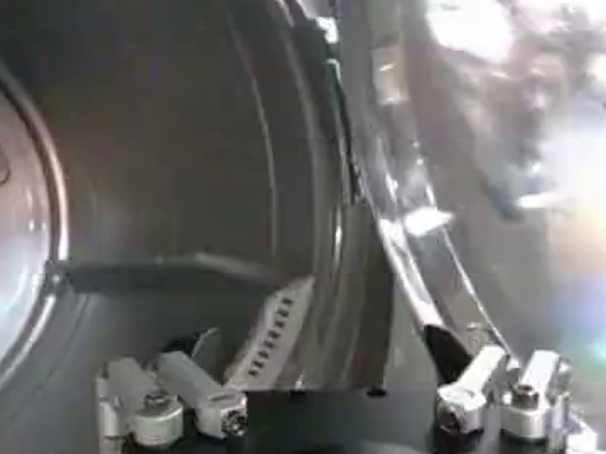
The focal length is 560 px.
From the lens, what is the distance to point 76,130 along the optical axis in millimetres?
900

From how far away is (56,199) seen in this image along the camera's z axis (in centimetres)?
92.4

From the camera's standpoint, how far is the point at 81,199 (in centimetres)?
90.5

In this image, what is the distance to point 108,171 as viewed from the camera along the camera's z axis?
0.893 meters

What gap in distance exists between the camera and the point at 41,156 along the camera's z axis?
0.914 metres

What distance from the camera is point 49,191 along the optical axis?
923mm

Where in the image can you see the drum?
(16, 198)

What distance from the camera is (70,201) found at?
915 millimetres
